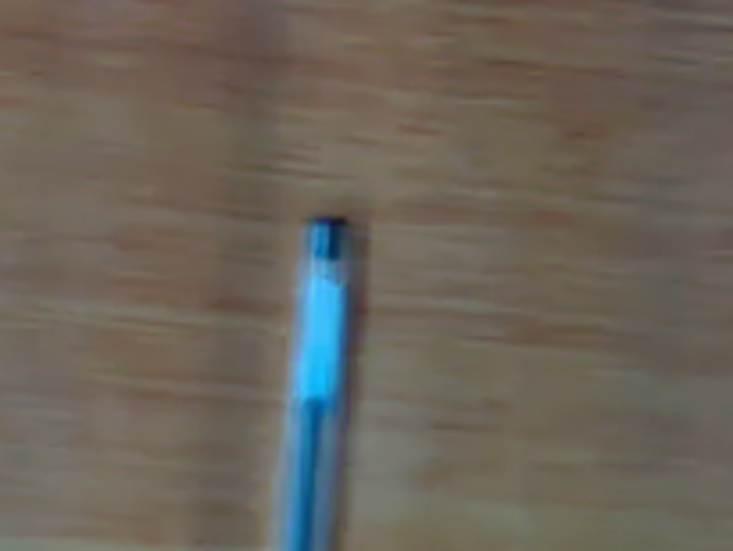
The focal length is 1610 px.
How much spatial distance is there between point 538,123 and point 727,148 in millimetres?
36

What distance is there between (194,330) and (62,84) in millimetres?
52

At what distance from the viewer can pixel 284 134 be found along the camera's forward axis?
0.999 ft

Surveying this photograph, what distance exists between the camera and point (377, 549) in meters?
0.301

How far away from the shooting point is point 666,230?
12.28 inches

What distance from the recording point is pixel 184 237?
300mm

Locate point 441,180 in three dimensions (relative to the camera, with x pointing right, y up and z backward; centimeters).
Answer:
(1.4, 1.8, -30.7)

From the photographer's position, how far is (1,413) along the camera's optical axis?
293 millimetres

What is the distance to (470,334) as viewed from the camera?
1.002 feet

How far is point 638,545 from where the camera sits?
308mm

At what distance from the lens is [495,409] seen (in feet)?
1.001

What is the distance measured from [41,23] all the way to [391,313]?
85 mm

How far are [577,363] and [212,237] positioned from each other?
0.072m

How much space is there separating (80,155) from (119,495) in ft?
0.209

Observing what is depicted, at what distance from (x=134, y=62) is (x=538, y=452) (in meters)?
0.105

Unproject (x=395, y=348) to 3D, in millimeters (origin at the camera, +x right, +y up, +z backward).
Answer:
(5, -14, -304)

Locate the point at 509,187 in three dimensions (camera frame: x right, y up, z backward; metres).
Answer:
(0.027, 0.016, -0.308)

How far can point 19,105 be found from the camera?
11.68 inches

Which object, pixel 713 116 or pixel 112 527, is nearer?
pixel 112 527
